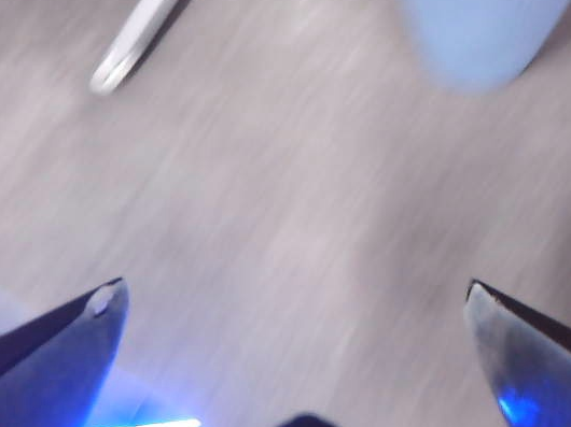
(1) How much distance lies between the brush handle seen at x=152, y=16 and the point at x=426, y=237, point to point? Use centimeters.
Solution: ~21.4 cm.
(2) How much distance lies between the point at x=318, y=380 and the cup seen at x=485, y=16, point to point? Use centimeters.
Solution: ~17.0 cm.
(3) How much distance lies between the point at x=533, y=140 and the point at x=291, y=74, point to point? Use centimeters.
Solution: ~13.0 cm.
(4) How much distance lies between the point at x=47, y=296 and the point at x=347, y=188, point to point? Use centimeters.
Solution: ~18.2 cm.
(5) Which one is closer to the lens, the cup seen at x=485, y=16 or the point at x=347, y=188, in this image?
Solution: The cup seen at x=485, y=16.
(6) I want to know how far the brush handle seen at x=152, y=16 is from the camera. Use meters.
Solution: ~0.303 m.
